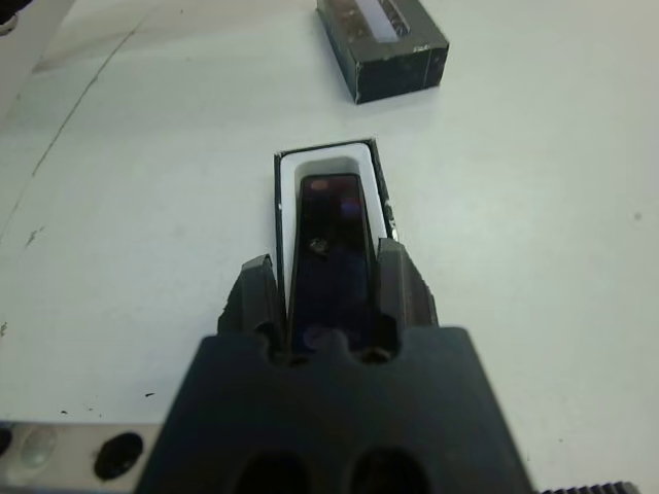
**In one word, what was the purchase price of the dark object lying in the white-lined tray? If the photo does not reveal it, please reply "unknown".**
Unknown

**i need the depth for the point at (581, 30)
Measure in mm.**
202 millimetres

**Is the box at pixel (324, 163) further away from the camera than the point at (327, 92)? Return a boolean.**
false

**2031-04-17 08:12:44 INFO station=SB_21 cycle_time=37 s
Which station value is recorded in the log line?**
SB_21

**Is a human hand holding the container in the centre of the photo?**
No, a human hand is not holding it.

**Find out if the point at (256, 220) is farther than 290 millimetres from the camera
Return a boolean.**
false

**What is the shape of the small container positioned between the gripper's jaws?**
An elongated rectangle

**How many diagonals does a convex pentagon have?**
A convex pentagon has five diagonals.

